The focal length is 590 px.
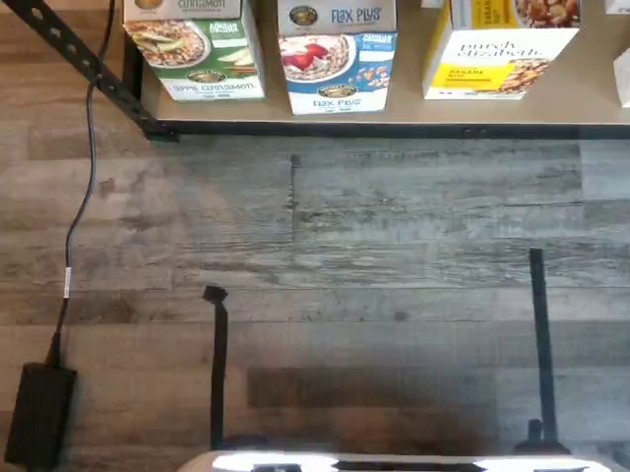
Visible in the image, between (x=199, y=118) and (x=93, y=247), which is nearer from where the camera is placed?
(x=199, y=118)

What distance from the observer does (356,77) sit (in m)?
0.696

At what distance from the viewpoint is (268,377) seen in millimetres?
852

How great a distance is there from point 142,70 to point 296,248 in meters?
0.326

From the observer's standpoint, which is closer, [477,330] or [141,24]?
[141,24]

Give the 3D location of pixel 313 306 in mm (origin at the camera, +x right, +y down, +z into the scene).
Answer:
(-15, 87, 860)

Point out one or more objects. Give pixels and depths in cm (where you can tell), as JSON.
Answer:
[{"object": "dark power brick", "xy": [38, 414], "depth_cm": 84.3}, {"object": "black cable", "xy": [88, 188]}, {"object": "bottom shelf", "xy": [492, 110], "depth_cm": 80.5}]

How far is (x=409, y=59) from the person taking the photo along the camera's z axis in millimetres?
815

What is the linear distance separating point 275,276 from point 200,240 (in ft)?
0.407

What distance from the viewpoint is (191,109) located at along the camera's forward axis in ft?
2.674

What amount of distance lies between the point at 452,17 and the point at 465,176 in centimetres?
29.9

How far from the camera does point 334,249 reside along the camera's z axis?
867 millimetres

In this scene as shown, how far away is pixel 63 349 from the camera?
869mm

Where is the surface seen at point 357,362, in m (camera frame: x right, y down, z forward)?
(0.049, 0.165, 0.848)

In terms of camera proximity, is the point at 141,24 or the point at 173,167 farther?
the point at 173,167

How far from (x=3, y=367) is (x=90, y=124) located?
0.374 metres

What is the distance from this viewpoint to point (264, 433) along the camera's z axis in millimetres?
843

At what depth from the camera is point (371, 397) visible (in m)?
0.842
